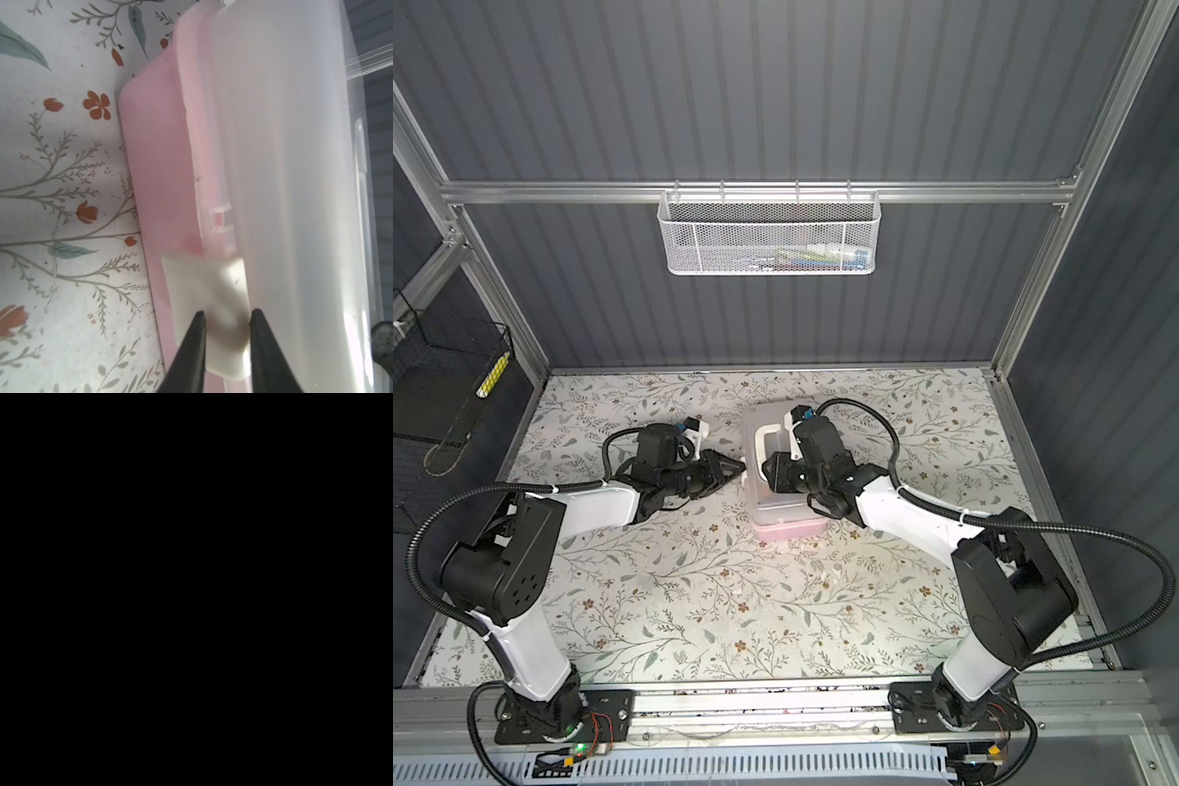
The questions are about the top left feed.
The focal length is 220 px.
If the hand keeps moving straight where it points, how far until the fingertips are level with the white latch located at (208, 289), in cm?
Around 0.7 cm
